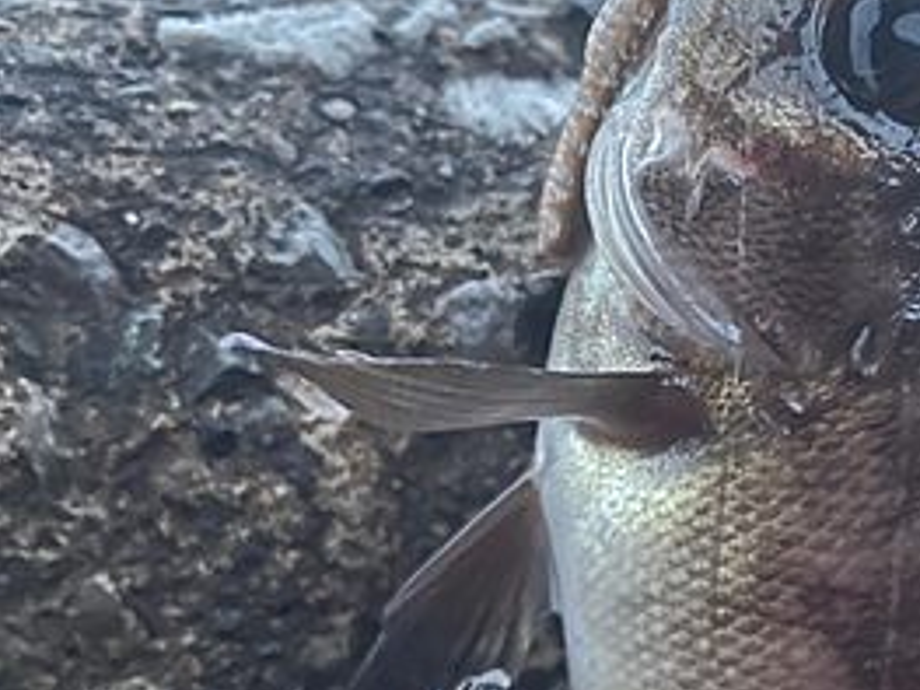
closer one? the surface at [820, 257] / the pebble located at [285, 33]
The surface at [820, 257].
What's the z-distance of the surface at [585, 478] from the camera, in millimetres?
The depth is 197mm.
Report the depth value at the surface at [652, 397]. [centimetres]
That's 18.9cm.
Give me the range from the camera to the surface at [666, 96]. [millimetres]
Approximately 191mm.
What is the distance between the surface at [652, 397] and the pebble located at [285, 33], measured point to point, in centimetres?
Roughly 10.4cm in a straight line.
